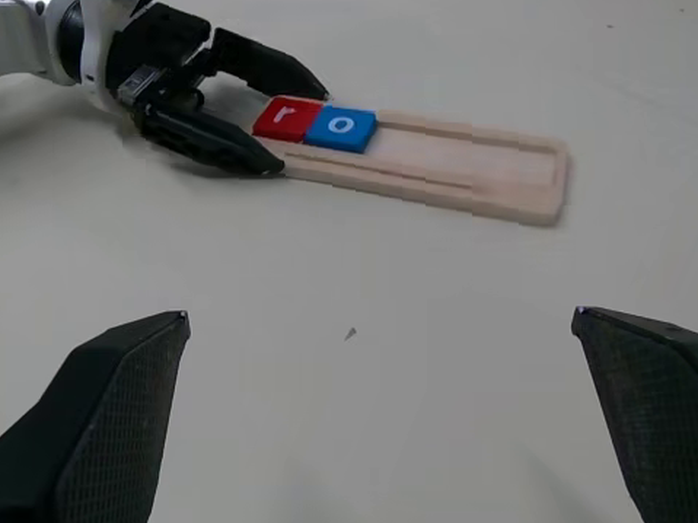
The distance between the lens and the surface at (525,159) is 29 cm.
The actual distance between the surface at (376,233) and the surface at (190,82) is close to 14 cm.
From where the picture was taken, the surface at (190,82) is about 31 cm away.
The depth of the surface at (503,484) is 18 cm.
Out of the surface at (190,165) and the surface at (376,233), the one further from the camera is the surface at (190,165).
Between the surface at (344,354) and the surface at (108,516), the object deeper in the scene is the surface at (344,354).
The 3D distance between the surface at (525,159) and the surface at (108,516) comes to 26 cm.
